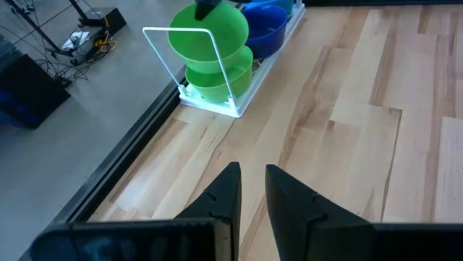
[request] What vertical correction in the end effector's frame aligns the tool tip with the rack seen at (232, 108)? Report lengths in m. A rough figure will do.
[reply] 0.04 down
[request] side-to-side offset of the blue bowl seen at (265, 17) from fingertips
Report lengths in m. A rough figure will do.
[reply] 0.05 right
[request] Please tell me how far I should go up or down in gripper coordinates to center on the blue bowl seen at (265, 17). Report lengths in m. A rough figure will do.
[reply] 0.11 up
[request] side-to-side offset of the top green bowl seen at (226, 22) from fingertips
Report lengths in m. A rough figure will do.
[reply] 0.02 left
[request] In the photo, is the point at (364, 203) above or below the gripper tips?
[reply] Below.
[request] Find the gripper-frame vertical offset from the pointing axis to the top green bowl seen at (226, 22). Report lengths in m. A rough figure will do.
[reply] 0.09 up
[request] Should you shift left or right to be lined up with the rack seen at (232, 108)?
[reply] left
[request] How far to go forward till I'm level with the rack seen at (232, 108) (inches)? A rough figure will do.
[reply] 11
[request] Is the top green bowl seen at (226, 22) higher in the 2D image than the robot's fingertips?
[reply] Yes.
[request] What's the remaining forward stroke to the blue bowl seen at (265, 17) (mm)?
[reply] 427
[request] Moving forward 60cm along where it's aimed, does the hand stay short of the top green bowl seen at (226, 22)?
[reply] No.
